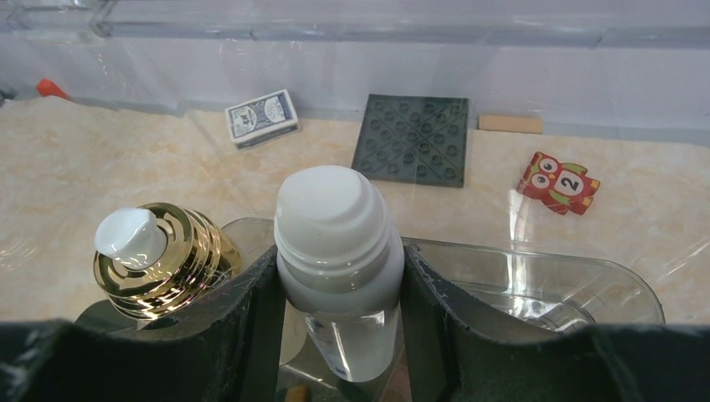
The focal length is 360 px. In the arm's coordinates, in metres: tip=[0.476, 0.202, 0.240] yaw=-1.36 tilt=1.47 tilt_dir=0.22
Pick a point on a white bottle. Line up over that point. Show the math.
White bottle: pixel (338, 242)
Going straight down, the gripper lands at: (345, 253)
Offset right in the picture ≈ 0.004 m
Offset up in the picture ≈ -0.018 m (as if seen from straight overhead; perspective puts the point's pixel above the landing spot)
Picture right, in the arm's axes = (cos(yaw), sin(yaw)) = (cos(-1.36), sin(-1.36)) = (0.209, -0.978)
Picture up, in the arm's axes = (-sin(yaw), cos(yaw)) = (0.978, 0.209)
Move = offset right × picture right + offset up × picture up = 0.004 × (0.209, -0.978) + (-0.018) × (0.978, 0.209) = (-0.017, -0.008) m
Goal = tip + move = (0.476, 0.202) + (-0.017, -0.008) = (0.459, 0.194) m
Length of the move = √((-0.017)² + (-0.008)²) = 0.019 m
Lined up before the move (within 0.02 m)? 0.019 < 0.02, so yes
